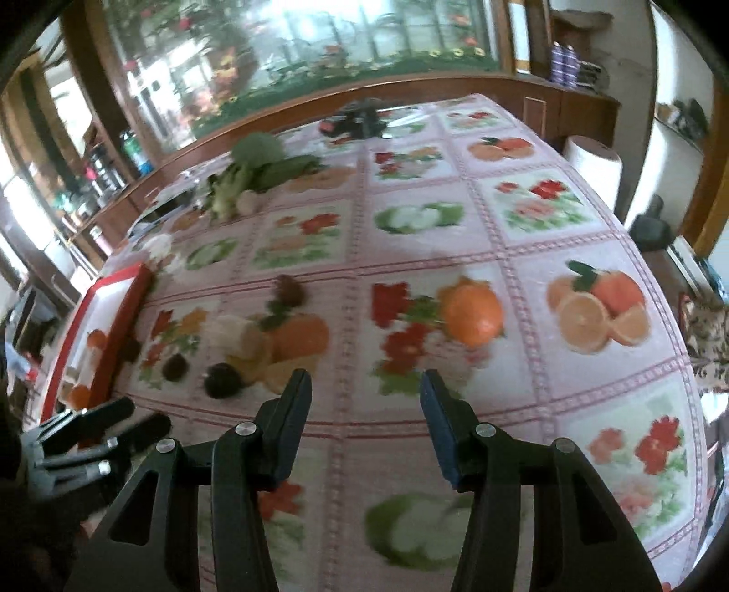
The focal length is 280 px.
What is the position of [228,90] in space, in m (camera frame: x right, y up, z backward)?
(-0.607, 0.973, -0.894)

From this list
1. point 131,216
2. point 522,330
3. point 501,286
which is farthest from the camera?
point 131,216

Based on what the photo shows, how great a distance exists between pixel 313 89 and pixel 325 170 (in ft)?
3.167

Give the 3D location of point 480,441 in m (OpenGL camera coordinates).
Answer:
(0.034, -0.040, -0.069)

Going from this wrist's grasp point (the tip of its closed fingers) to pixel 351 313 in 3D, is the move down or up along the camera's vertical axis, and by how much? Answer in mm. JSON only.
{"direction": "up", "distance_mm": 30}

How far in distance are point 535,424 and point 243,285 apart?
256 mm

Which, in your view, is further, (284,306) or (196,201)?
(196,201)

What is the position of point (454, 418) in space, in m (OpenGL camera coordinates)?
(0.030, -0.037, -0.082)

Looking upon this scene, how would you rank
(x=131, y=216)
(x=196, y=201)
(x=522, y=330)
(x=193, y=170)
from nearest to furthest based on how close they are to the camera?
(x=522, y=330)
(x=196, y=201)
(x=193, y=170)
(x=131, y=216)

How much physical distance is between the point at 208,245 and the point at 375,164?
0.236 metres

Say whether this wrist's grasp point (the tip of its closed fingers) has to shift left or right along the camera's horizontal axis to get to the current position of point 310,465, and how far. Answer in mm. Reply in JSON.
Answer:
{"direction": "left", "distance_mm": 31}

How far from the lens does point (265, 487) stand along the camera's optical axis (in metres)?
0.062

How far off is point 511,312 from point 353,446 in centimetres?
13.2

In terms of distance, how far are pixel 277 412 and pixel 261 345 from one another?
126 mm

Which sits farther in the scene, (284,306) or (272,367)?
(284,306)

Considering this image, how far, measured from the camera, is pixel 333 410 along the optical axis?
0.529 feet

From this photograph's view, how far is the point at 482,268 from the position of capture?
0.196 metres

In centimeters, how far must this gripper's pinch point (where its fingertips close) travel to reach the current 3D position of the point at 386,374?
4.2

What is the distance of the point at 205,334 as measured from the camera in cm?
22.2

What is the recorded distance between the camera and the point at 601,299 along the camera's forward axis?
14.5 centimetres

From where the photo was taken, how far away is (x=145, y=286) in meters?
0.284

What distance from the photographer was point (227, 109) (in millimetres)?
960

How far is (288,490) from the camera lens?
13.5 centimetres

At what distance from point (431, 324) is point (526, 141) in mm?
305

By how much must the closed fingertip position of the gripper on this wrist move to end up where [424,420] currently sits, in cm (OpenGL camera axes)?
(3.4, -2.9, -1.7)

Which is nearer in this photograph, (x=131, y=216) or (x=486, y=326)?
(x=486, y=326)

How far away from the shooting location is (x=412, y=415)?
14.9 cm
